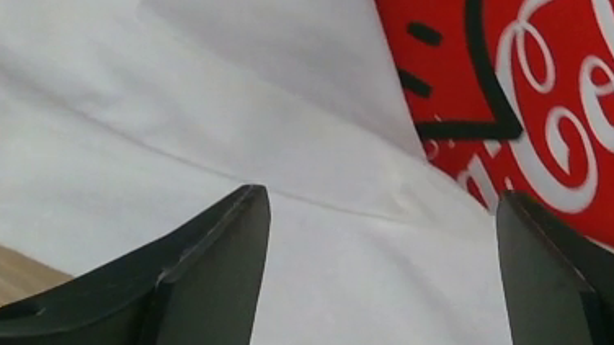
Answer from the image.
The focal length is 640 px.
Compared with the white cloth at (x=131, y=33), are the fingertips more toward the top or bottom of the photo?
bottom

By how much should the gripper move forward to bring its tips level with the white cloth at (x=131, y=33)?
approximately 4.0 inches

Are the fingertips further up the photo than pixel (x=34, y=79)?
no

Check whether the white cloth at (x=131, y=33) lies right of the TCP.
no

